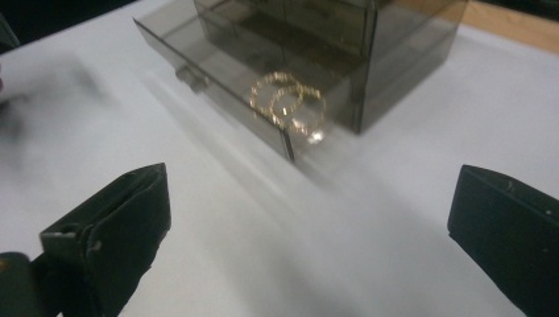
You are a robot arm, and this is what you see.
The range from the camera to the small handle at (191, 78) is 0.230 m.
The range from the camera to the surface at (373, 262) is 0.177 m.
The range from the camera to the surface at (255, 156) is 0.237 m.
The range from the camera to the surface at (361, 238) is 0.186 m.
The range from the camera to the surface at (360, 288) is 0.169 m.
The range from the camera to the surface at (231, 192) is 0.219 m.
For the surface at (499, 215) versus the surface at (473, 155), the deeper object is the surface at (473, 155).
